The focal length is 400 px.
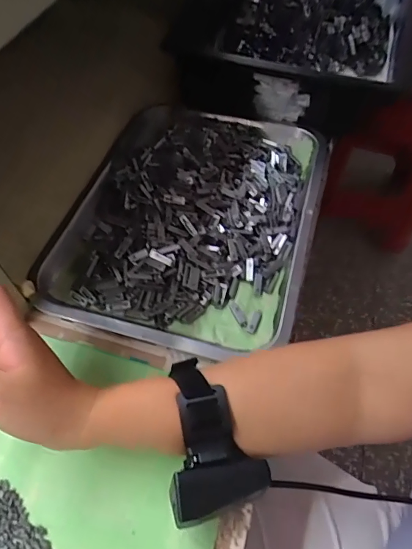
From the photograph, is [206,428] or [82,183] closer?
[206,428]

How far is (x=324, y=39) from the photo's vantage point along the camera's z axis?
25.70 inches

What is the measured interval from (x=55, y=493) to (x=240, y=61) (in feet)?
1.643

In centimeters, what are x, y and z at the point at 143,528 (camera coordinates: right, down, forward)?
(-4.7, 18.9, 29.9)

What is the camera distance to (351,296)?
1303 mm

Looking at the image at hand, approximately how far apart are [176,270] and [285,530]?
275 millimetres

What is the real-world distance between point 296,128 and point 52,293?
0.371 metres

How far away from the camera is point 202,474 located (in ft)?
0.916

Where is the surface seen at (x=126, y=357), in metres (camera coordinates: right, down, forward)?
(-0.075, 0.078, 0.379)

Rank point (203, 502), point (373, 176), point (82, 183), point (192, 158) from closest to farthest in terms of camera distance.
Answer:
1. point (203, 502)
2. point (192, 158)
3. point (82, 183)
4. point (373, 176)

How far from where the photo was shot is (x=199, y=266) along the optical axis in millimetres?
403

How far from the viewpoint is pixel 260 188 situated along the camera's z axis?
0.466m

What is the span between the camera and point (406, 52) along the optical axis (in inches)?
27.61

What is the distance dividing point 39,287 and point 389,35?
0.741m

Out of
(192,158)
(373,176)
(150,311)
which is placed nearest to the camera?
(150,311)

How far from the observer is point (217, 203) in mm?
442

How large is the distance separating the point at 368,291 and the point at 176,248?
1079 mm

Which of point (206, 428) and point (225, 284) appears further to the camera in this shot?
point (225, 284)

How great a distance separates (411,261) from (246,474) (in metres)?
1.394

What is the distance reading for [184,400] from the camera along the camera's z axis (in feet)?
0.946

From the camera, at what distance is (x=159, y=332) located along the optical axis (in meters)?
0.367

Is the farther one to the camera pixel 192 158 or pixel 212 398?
pixel 192 158

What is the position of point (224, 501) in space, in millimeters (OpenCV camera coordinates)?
(13, 156, 275)
